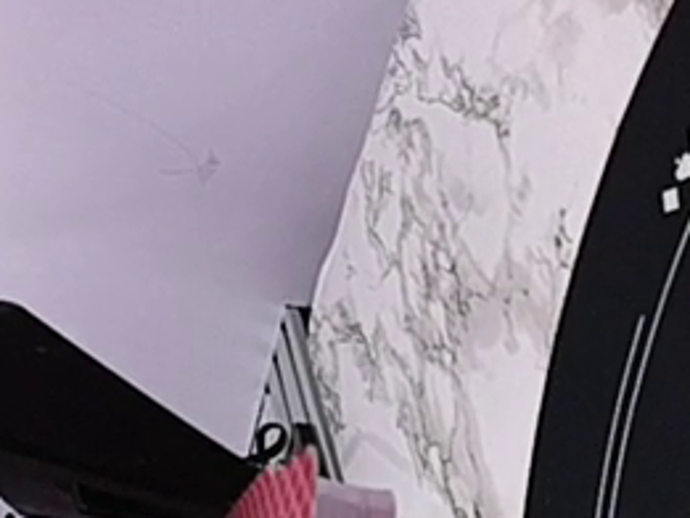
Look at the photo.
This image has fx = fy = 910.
Query: Estimate depth: the point at (210, 218). Report lengths in centimetres.
Result: 64.7
Query: How far does the point at (157, 482) lie from the point of view of this shot, in centimetres?
Result: 13.2
Query: Give me the range from the camera to the point at (606, 162). Report lengths in centimetres.
Result: 28.8
Query: From where this photo was taken, how far away is the point at (511, 199), in centimetres?
Result: 35.8
Query: Camera distance of the point at (397, 437), in centimetres?
Result: 43.4
Query: What's the depth to the point at (366, 331), in centimetres?
Result: 50.3
Query: Looking at this photo, what's the depth of the point at (487, 466), in centimetres?
Result: 34.2
